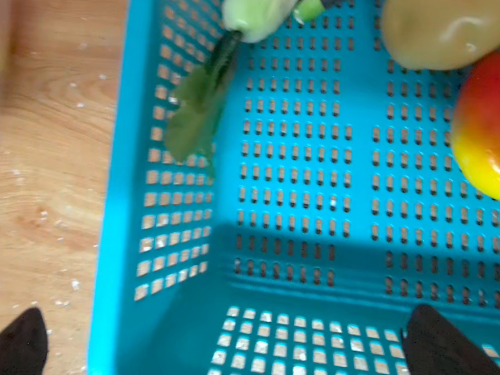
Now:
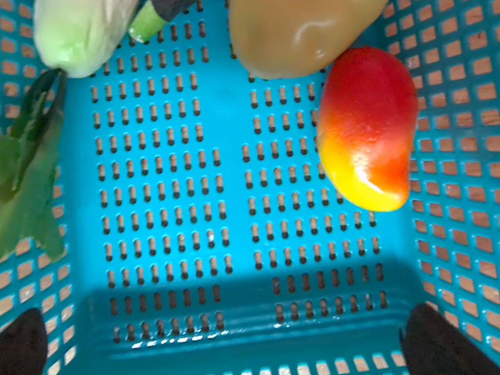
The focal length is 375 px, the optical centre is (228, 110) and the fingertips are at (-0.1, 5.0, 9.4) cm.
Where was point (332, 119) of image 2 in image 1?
[471, 109]
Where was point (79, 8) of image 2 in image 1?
out of view
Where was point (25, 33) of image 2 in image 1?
[215, 2]
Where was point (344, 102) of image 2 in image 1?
[485, 96]
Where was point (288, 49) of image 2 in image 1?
[439, 40]
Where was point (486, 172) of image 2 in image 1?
out of view
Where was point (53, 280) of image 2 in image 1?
[203, 199]
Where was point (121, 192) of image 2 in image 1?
[260, 147]
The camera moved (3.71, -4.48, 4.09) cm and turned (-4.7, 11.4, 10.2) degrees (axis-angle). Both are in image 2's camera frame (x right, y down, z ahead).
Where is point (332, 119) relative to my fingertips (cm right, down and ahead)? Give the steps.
In image 1: (471, 109)
Lens distortion: small
Without the rotation = (471, 109) rotated by (4.7, -11.4, -10.2) degrees = (372, 47)
Parallax in y = 47 - 119 = -72 px
Pixels from centre = 47 - 110 = -63 px
Depth = (focal length * move down - pixels from centre * move ahead) / parallax = (375 * (-4.48) - (-63) * 4.09) / (-72) = (-1680 - (-257.67)) / (-72) = -1422.33 / (-72) = 19.8 cm
Right of the camera = (x - centre x) * depth / focal length = (332 - 228) * 19.8 / 375 = 5.5 cm
Down from the camera = (y - centre y) * depth / focal length = (119 - 110) * 19.8 / 375 = 0.5 cm
Offset = (right, down, depth) - fingertips = (5.5, 0.5, 19.8) - (-0.1, 5.0, 9.4) = (5.6, -4.5, 10.4) cm
Between the fingers? no
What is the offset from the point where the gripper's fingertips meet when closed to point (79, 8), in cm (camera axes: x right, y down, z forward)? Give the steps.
In image 1: out of view, so can't triangulate
Estimated depth: about 19.1 cm
Right of the camera: about -7.6 cm
Down from the camera: about -4.9 cm
Offset = (right, down, depth) - fingertips = (-7.6, -4.9, 19.1) - (-0.1, 5.0, 9.4) = (-7.5, -9.9, 9.7) cm
Between the fingers? no
